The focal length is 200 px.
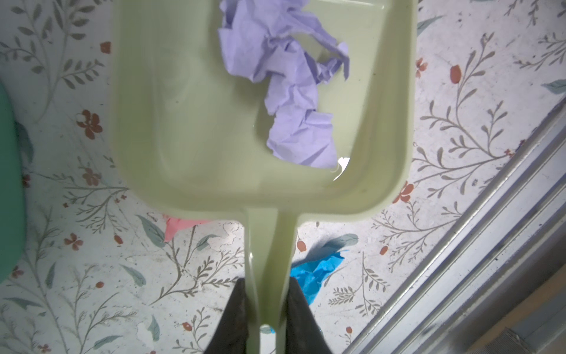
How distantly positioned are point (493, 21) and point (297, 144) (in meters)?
0.145

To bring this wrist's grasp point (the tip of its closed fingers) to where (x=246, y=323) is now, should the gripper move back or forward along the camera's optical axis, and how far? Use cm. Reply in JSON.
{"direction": "back", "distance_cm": 2.2}

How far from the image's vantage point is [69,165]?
0.468 ft

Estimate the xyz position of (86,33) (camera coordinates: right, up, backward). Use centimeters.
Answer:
(-10.8, 8.1, -12.0)

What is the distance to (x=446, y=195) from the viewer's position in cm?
15.5

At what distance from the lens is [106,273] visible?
0.558 ft

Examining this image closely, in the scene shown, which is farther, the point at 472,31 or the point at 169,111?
the point at 472,31

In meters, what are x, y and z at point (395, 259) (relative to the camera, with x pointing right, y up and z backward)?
(0.112, -0.068, -0.172)

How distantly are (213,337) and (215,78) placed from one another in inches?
4.13

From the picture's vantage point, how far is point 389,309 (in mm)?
188

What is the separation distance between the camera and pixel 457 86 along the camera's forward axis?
13.2cm

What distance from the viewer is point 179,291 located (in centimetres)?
17.7

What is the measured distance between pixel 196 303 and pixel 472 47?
10.79 inches

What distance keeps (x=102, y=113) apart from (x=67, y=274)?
0.139 meters

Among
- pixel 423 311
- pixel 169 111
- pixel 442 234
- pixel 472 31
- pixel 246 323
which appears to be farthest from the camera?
pixel 423 311

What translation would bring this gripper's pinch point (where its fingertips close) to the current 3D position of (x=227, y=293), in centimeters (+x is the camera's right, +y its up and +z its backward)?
(-3.4, -4.8, -8.4)

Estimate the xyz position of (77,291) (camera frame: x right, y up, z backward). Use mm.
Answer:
(-167, -96, -175)

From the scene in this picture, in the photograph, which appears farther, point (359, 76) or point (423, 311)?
point (423, 311)

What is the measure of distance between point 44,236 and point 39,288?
5.4cm

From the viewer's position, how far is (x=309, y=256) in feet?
0.554

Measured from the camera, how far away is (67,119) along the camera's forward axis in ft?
0.438

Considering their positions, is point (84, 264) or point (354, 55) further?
point (84, 264)

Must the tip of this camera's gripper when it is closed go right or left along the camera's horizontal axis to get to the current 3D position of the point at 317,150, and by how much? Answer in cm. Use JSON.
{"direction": "right", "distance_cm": 2.7}

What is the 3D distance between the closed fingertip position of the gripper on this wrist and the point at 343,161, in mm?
75

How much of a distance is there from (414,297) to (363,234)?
0.288 ft

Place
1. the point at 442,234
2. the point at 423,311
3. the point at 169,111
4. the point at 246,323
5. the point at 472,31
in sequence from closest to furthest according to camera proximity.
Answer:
the point at 246,323, the point at 169,111, the point at 472,31, the point at 442,234, the point at 423,311

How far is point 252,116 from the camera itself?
10.6cm
